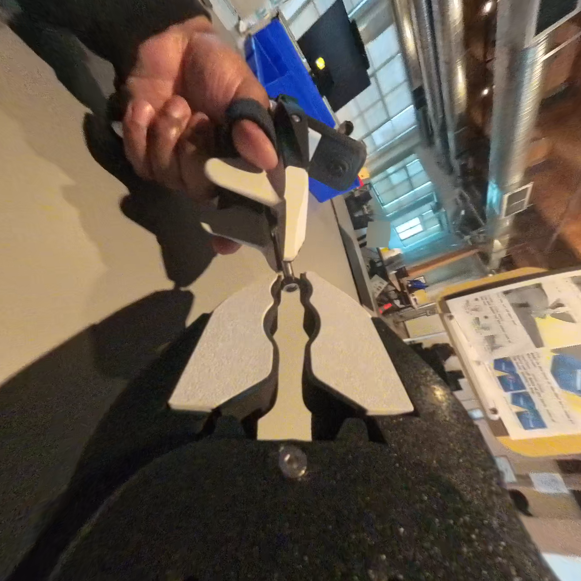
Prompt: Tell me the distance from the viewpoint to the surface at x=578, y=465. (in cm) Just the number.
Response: 382.2

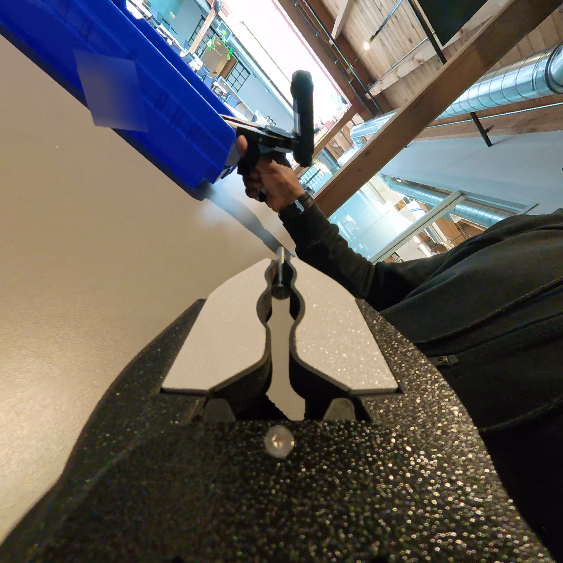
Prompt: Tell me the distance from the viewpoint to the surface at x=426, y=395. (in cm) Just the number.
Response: 6.3

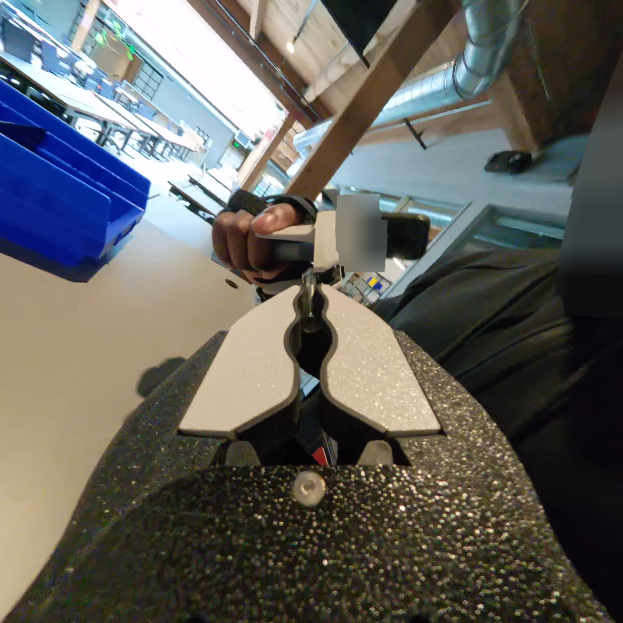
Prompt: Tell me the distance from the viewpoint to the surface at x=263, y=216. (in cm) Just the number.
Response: 17.8

